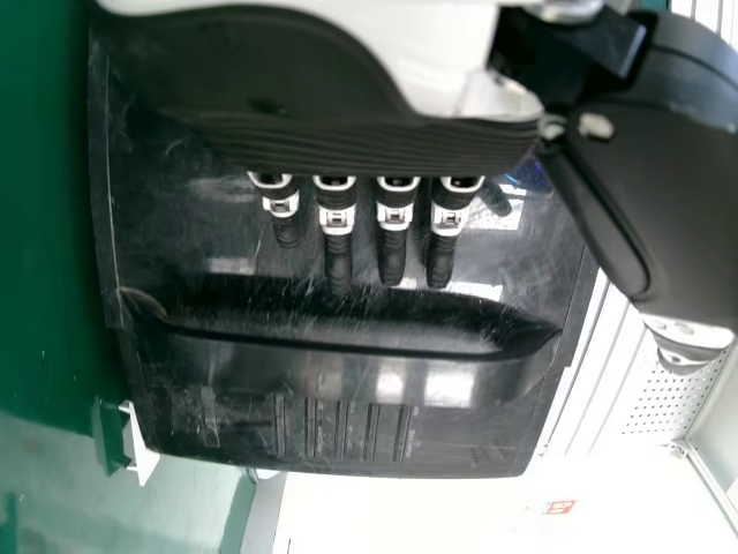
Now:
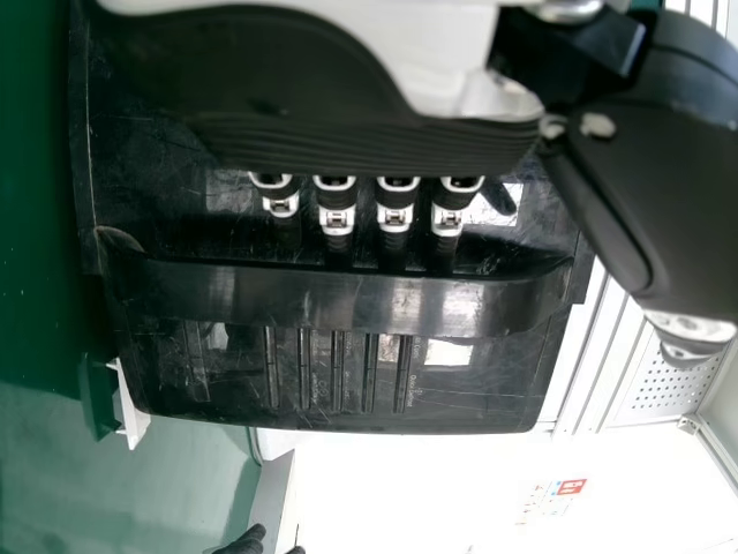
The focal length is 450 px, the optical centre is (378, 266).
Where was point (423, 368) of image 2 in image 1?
[422, 424]
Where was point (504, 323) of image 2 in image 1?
[496, 396]
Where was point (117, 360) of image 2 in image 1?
[129, 404]
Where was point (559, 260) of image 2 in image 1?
[549, 333]
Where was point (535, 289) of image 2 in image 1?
[526, 366]
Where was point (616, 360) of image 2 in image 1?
[607, 388]
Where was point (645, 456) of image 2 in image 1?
[634, 478]
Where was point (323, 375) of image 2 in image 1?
[328, 428]
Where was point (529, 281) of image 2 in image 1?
[521, 360]
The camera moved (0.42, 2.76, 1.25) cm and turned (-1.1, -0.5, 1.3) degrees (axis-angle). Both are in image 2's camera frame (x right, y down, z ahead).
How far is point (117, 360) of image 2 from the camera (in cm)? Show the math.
Match in image 1: (129, 404)
Lens distortion: too large to triangulate
Depth ≈ 22.4 cm
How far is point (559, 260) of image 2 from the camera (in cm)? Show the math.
Match in image 1: (549, 333)
Lens distortion: too large to triangulate
Depth ≈ 18.2 cm
